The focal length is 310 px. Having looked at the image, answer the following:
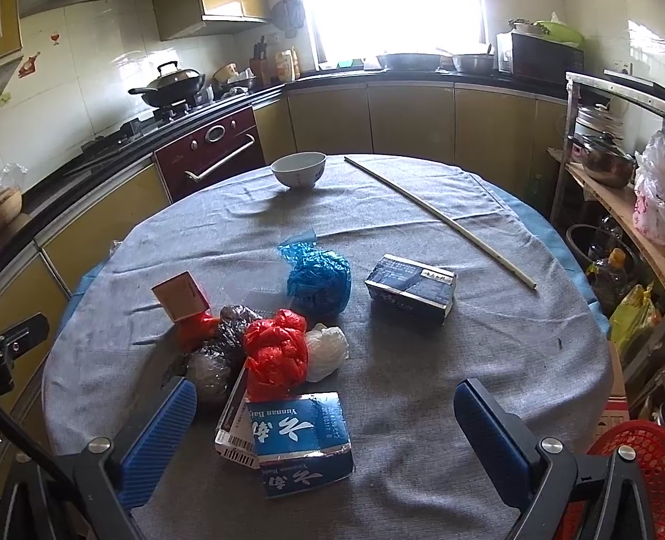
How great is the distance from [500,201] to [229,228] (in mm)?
500

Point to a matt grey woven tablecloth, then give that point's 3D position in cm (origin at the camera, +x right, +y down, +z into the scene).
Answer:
(419, 351), at (8.6, 7.9, 29.0)

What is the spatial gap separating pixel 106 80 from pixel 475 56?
184.4 cm

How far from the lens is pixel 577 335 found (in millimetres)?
253

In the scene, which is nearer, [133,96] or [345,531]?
[345,531]

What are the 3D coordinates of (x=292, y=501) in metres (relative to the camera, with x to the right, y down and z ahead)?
(-0.029, 0.177, 0.190)

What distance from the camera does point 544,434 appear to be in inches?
7.48

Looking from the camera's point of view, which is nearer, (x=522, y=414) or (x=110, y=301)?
(x=522, y=414)

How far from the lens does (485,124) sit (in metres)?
1.250

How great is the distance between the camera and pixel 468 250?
40.4 centimetres

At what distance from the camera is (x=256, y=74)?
1.703m

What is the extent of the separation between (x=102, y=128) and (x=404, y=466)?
152.2cm

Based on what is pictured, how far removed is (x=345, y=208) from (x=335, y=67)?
5.756 feet

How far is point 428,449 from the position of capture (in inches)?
8.32

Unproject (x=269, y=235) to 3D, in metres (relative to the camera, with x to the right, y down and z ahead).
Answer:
(-0.102, -0.056, 0.495)

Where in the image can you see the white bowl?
(299, 170)

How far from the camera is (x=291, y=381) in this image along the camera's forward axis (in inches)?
9.06

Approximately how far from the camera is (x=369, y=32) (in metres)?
1.601

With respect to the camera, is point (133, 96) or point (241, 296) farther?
point (133, 96)
